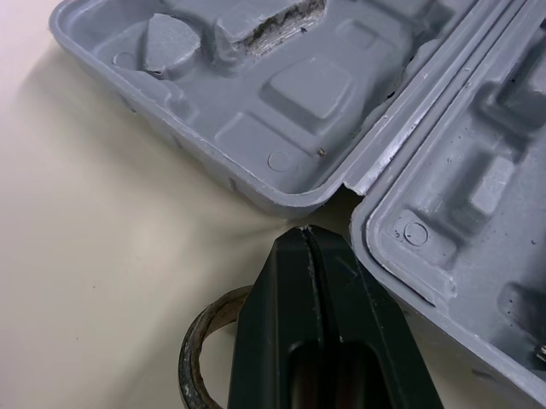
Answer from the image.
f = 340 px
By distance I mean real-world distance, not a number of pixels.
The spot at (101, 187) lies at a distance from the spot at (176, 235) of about 32 mm.
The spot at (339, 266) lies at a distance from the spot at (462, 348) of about 38 mm.
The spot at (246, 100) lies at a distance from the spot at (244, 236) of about 53 mm.
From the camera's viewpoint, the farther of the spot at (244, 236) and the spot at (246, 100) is the spot at (246, 100).
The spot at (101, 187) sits 113 mm from the camera.
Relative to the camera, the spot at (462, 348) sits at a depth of 79 mm.
